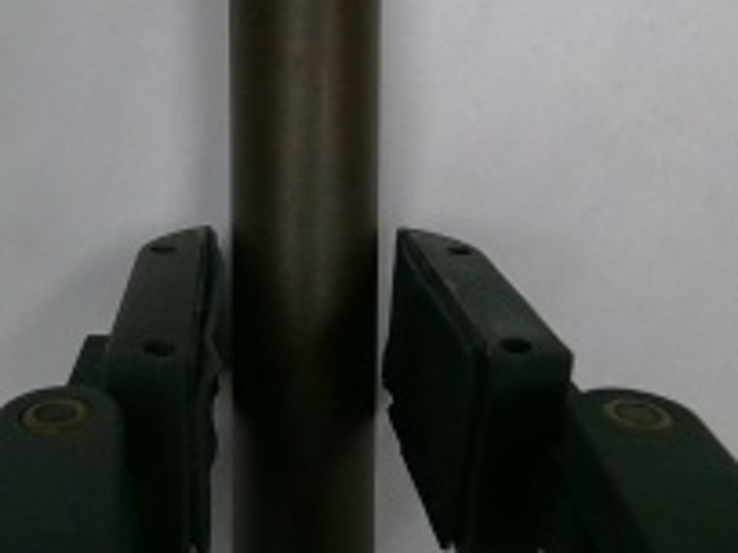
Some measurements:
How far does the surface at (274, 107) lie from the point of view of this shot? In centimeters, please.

Depth: 8 cm.

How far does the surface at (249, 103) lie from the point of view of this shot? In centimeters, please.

Depth: 9 cm.

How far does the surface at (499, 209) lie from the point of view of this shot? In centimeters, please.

Depth: 12 cm.

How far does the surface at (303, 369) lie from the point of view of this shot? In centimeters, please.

Depth: 9 cm.

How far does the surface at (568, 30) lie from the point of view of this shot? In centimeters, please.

Depth: 11 cm.

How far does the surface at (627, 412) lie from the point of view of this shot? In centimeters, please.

Depth: 8 cm.

